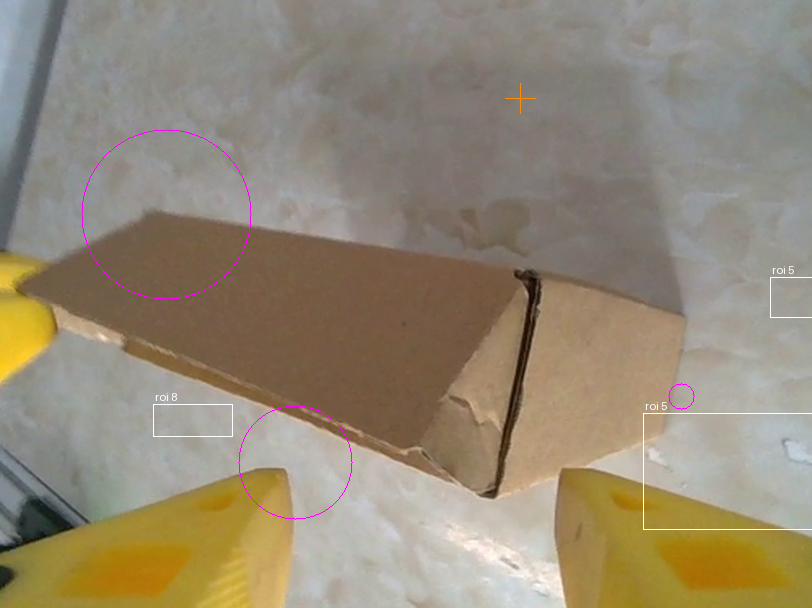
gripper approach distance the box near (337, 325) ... 53 mm.
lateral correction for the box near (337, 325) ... Left.
